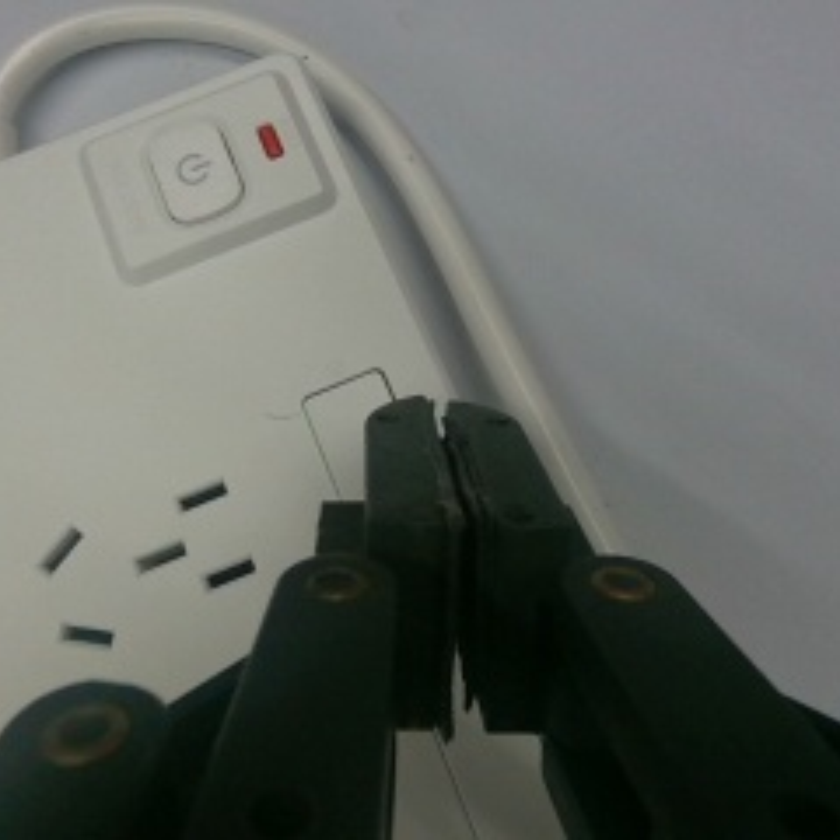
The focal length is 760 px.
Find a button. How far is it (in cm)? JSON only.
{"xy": [194, 166], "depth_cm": 12.8}
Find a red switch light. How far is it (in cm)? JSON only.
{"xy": [271, 141], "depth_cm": 12.8}
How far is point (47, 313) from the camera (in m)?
0.127
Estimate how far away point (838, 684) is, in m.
0.127
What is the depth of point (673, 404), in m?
0.140
